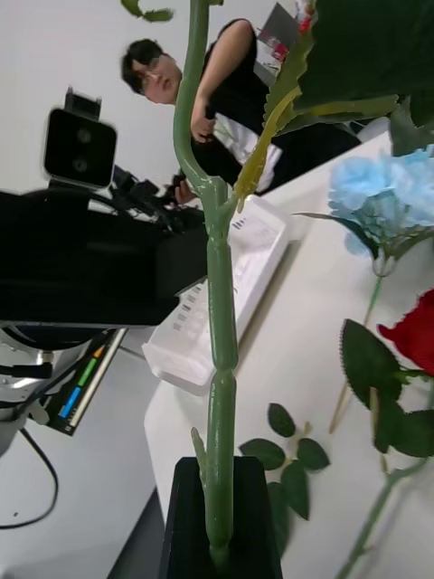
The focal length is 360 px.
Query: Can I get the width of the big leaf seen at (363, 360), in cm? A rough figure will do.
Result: That'd be about 4 centimeters.
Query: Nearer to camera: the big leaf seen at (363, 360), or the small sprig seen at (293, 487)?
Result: The big leaf is nearer the lens.
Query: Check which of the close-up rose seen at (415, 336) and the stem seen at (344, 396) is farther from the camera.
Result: The stem, I'd say.
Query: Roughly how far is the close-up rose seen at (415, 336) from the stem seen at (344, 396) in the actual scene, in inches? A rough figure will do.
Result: My estimate is 5 inches.
